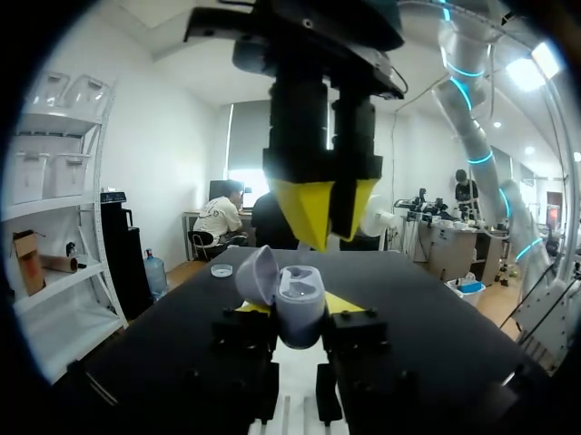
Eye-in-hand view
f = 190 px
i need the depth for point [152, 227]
1.65 m

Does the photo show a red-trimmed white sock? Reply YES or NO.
NO

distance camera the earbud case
0.08 m

